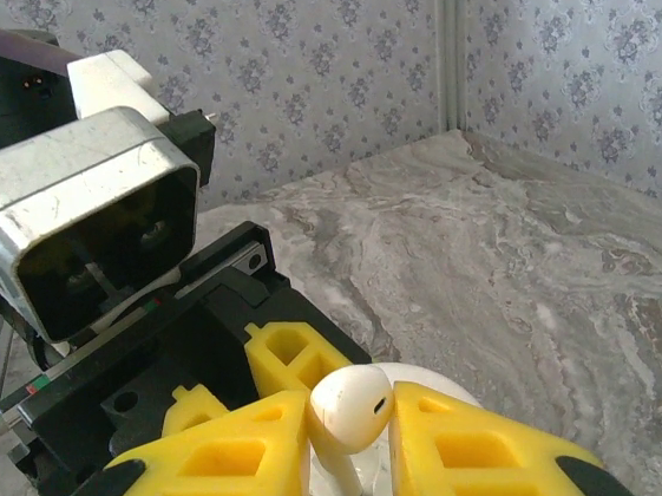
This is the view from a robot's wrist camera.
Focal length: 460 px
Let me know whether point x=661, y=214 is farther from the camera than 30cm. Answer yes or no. yes
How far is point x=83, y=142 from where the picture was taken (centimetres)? ~9.2cm
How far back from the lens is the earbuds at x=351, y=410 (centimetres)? ~8.5cm
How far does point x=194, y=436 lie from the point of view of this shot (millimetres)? ~73mm
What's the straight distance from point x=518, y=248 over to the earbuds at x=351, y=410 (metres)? ~0.445m
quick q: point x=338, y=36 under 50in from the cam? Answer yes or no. yes
